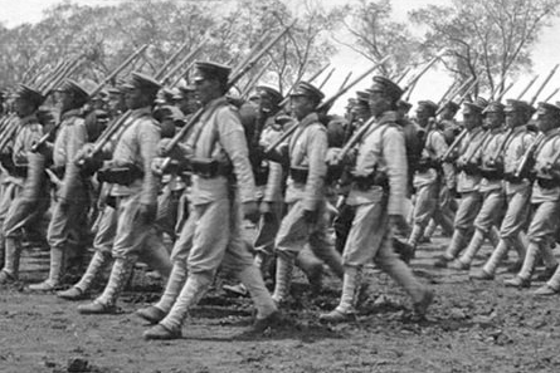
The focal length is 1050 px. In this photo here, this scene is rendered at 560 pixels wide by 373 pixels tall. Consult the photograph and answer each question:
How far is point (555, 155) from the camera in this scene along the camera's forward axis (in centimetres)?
1187

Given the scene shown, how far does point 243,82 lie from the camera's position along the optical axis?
20.5m

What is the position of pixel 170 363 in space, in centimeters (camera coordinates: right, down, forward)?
(-79, 128, 760)

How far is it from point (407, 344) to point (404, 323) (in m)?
0.92

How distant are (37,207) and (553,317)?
5.39 metres

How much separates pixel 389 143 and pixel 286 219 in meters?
1.36

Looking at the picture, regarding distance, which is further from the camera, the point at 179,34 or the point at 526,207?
the point at 179,34

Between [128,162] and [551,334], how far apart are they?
3.97m

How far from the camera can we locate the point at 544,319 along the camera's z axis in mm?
9947

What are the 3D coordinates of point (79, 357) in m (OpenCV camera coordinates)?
(-1.49, 1.27, 7.79)

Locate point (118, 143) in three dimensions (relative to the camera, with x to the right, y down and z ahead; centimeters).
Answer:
(-145, -39, 944)

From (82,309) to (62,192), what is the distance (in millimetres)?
1478

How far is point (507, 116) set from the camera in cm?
1389

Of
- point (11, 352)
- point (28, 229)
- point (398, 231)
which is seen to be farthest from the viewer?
point (398, 231)

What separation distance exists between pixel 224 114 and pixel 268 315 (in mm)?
1746

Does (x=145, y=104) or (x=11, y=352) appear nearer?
(x=11, y=352)

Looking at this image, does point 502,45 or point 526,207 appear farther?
point 502,45

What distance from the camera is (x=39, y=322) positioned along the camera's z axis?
30.1 feet

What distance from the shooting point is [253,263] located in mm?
8670

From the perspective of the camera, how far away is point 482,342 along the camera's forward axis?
28.5 feet

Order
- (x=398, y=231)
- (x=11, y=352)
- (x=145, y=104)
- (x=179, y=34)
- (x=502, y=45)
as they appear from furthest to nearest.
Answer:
(x=179, y=34) > (x=502, y=45) > (x=398, y=231) > (x=145, y=104) > (x=11, y=352)

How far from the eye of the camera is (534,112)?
13.8m

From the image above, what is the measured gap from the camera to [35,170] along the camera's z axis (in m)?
11.1
